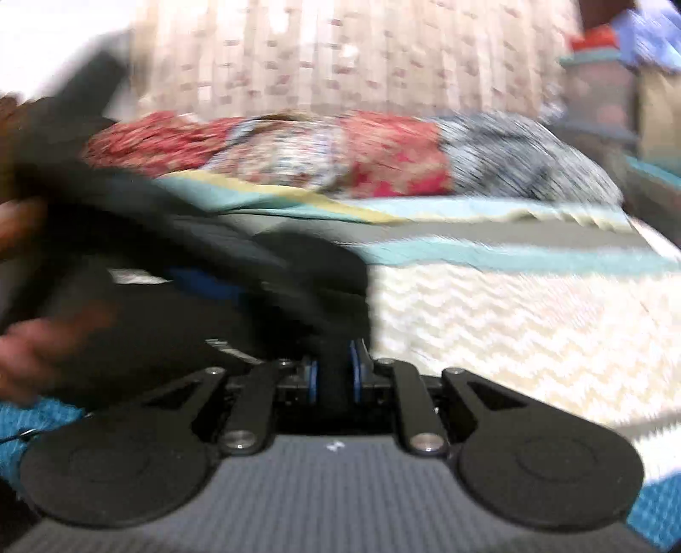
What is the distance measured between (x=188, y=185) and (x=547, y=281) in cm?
74.2

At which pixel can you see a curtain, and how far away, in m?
(341, 55), 1.055 m

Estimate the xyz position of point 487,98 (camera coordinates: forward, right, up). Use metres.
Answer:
(1.060, 0.644, 0.712)

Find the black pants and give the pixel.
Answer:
(170, 340)

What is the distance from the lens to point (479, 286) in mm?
294

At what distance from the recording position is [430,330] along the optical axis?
0.793 ft

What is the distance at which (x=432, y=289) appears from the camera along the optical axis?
302mm

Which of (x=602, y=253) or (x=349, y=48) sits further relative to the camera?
(x=349, y=48)

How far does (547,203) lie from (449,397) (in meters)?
0.638

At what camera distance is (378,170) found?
620 millimetres

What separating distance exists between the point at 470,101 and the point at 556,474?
138.0 cm

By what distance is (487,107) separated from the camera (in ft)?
3.543

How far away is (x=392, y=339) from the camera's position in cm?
24.0

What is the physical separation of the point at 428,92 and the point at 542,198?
2.490 ft

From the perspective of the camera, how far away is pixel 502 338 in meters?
0.218

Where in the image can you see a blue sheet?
(656, 506)

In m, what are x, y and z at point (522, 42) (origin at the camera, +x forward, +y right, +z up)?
(0.881, 0.795, 0.955)

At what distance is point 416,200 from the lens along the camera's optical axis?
0.564m

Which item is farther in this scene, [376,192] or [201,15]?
[201,15]

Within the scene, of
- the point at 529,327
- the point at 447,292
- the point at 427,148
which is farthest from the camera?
the point at 427,148
